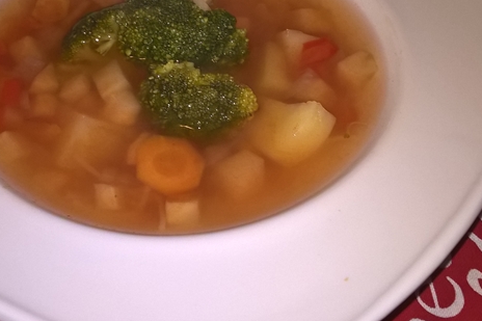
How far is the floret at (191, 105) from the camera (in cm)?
23.6
